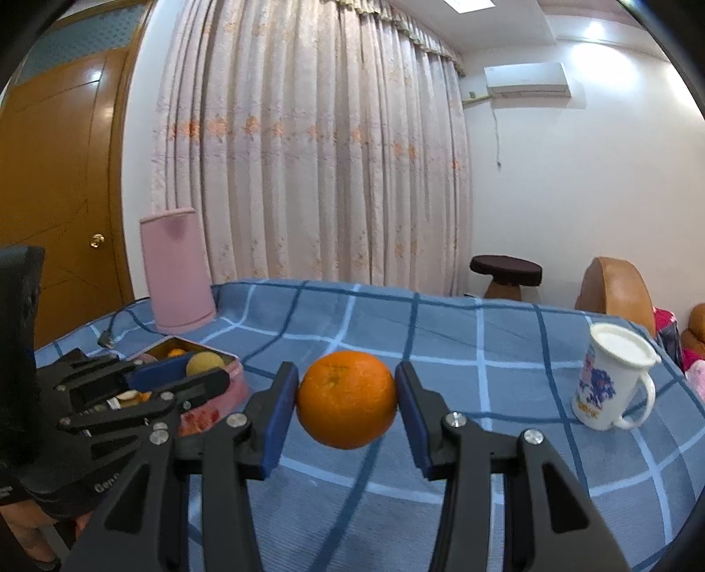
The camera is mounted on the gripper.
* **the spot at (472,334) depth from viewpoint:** 14 inches
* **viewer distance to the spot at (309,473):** 7 inches
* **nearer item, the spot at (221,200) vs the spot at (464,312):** the spot at (464,312)
